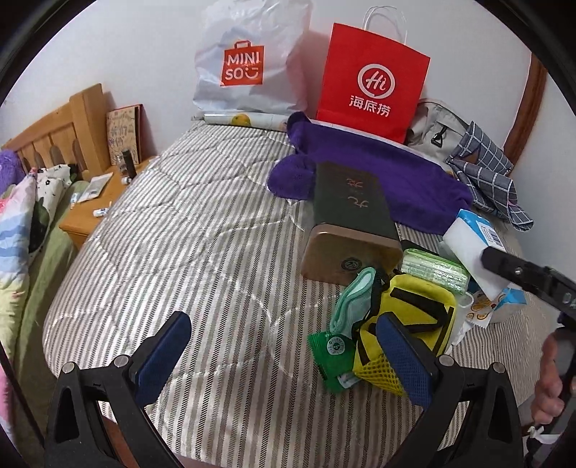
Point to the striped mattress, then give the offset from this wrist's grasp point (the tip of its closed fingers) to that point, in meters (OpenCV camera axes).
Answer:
[187, 259], offset (-0.095, -0.026, 0.073)

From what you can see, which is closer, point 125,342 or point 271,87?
point 125,342

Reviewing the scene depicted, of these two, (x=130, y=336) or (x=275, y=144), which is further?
(x=275, y=144)

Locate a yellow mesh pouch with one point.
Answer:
(414, 317)

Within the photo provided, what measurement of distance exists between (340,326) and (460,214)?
252 millimetres

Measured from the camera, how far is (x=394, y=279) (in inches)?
7.21

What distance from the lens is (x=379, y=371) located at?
122 mm

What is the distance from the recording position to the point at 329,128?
0.379 m

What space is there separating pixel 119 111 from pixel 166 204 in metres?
0.614

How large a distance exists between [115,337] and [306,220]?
238 millimetres

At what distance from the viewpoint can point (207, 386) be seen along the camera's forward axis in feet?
0.449

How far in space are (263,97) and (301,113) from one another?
87 mm

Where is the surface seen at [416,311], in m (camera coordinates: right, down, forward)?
(0.110, 0.051, 0.156)

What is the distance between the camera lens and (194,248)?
0.213 m

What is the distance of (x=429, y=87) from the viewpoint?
39.3 cm

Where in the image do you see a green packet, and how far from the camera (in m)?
[333,349], 0.165 m

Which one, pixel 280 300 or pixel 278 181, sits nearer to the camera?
pixel 280 300

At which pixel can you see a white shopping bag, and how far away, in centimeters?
[248,61], 30.9 centimeters

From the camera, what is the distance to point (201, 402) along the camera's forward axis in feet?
0.420

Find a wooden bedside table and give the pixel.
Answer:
(84, 222)

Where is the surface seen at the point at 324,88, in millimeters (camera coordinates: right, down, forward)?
(88, -355, 385)

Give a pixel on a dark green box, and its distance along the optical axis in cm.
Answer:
(353, 212), 17.8 cm

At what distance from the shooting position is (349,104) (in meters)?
0.402
